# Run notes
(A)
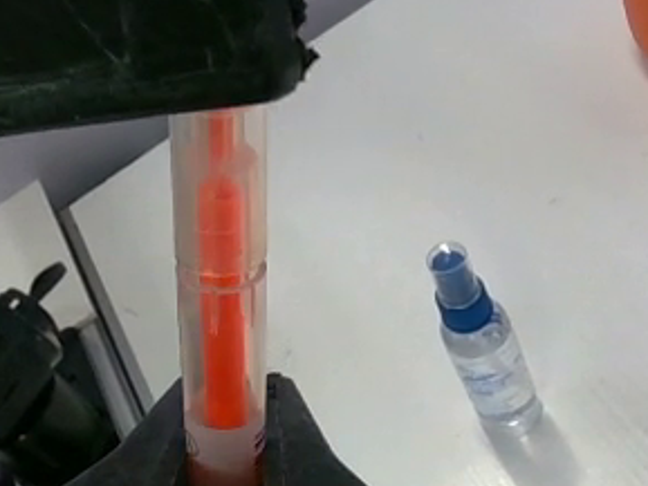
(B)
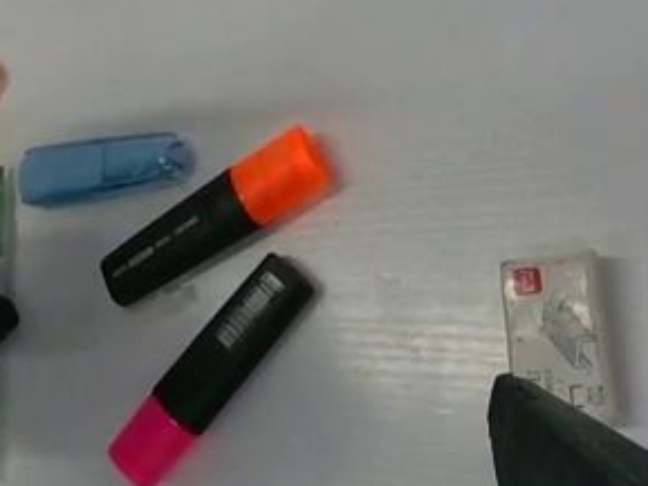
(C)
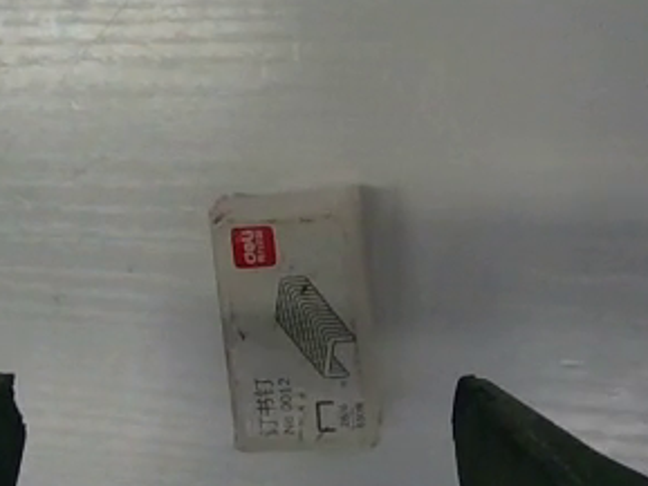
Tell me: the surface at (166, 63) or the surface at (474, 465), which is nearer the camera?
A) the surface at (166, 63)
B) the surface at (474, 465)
B
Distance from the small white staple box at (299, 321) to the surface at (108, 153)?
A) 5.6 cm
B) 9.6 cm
A
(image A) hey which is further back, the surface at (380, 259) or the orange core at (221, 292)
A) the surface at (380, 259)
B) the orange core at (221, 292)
A
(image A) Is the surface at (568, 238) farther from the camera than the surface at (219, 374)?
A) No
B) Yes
B
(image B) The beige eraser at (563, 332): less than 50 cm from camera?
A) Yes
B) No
A
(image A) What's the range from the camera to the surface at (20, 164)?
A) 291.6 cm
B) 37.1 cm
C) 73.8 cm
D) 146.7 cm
C
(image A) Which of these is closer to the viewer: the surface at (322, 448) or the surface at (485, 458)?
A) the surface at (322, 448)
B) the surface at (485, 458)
A
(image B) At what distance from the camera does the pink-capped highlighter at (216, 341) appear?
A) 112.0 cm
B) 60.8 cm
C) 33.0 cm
C
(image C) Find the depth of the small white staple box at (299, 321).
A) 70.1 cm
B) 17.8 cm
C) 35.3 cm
B
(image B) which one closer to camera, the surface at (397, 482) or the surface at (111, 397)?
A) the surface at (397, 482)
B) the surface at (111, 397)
A
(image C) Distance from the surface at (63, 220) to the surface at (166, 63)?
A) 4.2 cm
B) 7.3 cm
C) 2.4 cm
A
